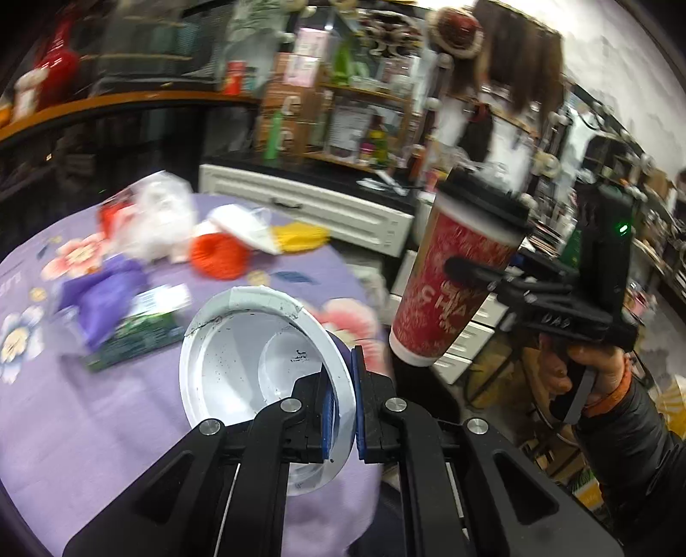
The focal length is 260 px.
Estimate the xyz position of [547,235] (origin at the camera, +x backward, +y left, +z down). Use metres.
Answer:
(-0.832, -0.844, -0.217)

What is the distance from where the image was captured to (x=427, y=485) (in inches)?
1.77

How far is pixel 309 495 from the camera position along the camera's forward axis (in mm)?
150

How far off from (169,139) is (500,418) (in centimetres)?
236.9

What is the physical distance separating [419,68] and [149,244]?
112.2cm

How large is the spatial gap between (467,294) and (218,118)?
1.535 meters

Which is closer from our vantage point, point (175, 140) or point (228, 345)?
point (228, 345)

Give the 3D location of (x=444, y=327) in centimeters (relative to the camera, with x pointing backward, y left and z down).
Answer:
(-21.4, -8.7, 3.4)

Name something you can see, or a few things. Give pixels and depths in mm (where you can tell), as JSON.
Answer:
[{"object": "blue paper bowl", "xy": [262, 367], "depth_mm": 128}, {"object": "purple wrapper", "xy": [103, 291]}, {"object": "purple-clothed counter", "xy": [86, 412]}]

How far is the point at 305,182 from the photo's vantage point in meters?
0.792

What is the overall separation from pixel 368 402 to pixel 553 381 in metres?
0.200

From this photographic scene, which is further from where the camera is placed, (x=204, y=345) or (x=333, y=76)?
(x=333, y=76)

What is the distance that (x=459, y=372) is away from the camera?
1.027 meters

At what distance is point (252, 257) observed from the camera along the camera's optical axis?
38.7 centimetres

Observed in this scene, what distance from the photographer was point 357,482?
0.166 meters

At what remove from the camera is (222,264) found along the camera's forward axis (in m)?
0.323

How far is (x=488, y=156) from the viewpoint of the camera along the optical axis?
920mm

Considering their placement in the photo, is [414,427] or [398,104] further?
[398,104]
